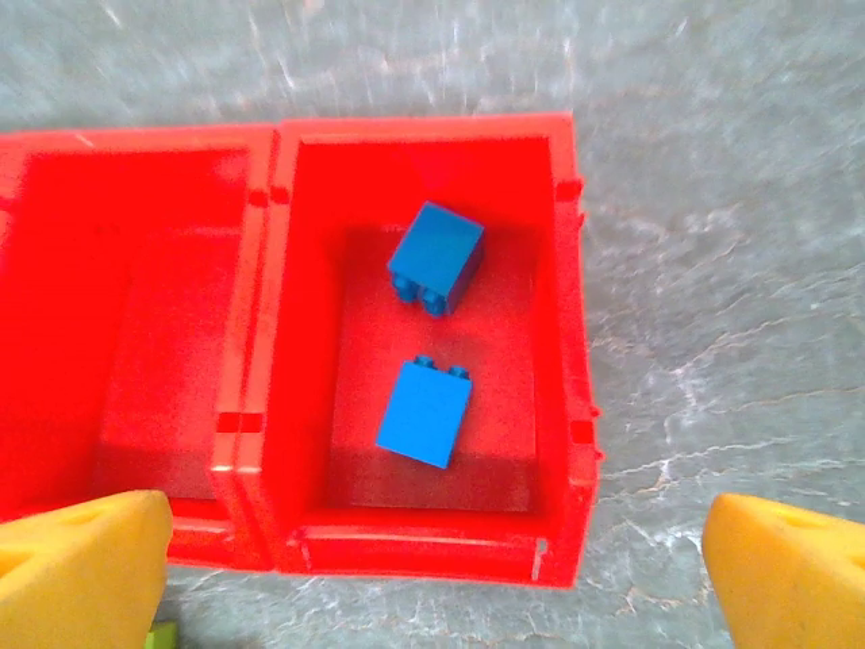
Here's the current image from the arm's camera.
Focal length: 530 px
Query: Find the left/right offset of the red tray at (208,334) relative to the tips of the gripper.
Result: 12.1 centimetres to the left
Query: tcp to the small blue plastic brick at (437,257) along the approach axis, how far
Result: 16.2 centimetres
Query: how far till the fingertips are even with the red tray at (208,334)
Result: 17.7 centimetres
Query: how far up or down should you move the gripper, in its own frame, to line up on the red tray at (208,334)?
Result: 5.5 centimetres down
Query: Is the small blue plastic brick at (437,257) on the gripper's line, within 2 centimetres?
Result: Yes
